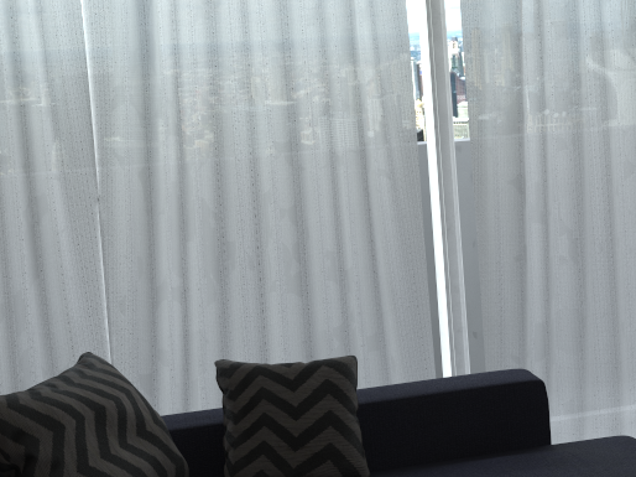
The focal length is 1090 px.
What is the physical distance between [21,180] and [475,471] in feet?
5.70

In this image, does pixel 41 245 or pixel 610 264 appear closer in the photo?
pixel 41 245

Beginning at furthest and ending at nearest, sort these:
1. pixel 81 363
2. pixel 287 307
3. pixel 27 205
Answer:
pixel 287 307, pixel 27 205, pixel 81 363

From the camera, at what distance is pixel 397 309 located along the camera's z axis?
13.0 ft

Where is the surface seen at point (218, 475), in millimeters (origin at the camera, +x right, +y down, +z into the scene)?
(-278, 667, 3215)

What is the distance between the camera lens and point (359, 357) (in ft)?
12.9

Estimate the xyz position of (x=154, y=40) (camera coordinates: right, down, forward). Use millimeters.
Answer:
(-548, -664, 3678)

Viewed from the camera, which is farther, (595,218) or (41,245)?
(595,218)

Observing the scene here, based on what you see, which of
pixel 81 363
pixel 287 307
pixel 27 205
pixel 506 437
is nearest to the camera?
pixel 81 363

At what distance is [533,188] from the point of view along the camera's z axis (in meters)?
3.94

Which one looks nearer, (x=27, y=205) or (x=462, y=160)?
(x=27, y=205)

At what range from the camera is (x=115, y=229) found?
3743mm

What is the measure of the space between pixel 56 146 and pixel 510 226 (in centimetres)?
159

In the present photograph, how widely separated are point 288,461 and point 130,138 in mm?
1304

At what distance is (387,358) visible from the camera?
3.91 metres

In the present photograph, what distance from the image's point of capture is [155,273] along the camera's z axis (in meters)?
3.73

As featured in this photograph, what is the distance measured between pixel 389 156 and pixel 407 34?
1.45 ft

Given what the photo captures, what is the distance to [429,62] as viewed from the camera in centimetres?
394

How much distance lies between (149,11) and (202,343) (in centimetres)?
114

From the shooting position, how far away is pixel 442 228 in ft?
13.2

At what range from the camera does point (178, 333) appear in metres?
3.82

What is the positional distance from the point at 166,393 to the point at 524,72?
5.54ft

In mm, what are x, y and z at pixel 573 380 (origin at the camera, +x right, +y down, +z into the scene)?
(938, 523, 4007)
